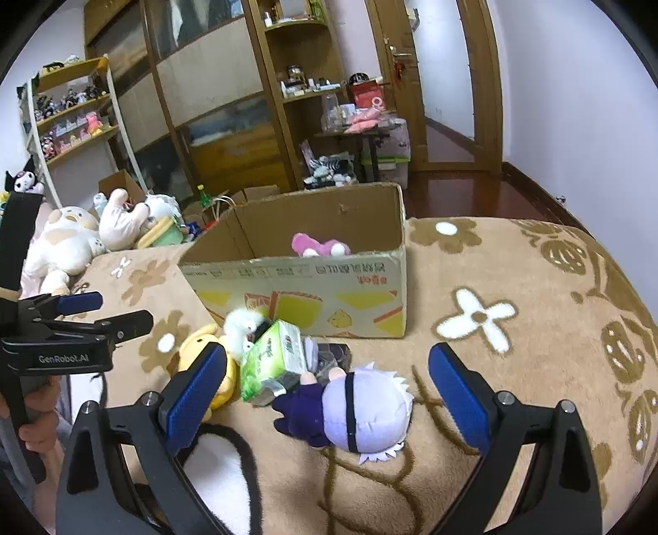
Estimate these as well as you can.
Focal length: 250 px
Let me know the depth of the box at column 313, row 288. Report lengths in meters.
0.229 metres
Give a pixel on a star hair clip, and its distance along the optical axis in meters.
Star hair clip not visible
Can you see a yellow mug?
No
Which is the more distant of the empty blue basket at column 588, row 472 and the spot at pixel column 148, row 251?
Empty blue basket not visible
